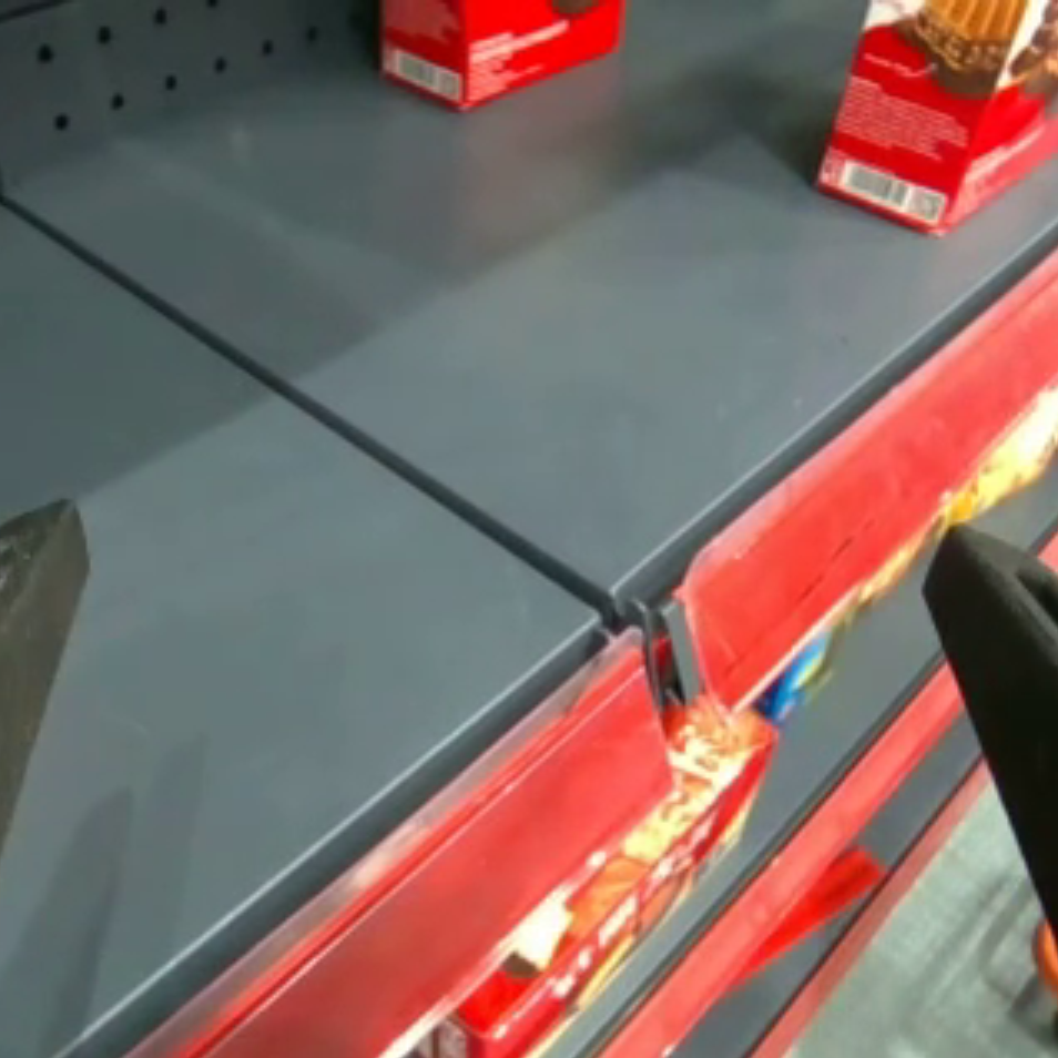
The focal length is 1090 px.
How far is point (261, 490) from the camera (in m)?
0.29
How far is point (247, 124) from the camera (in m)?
0.43
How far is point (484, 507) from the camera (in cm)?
28.5
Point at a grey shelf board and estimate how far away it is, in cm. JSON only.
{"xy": [321, 643], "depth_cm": 25.5}
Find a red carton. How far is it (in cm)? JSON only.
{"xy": [460, 68], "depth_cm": 43.7}
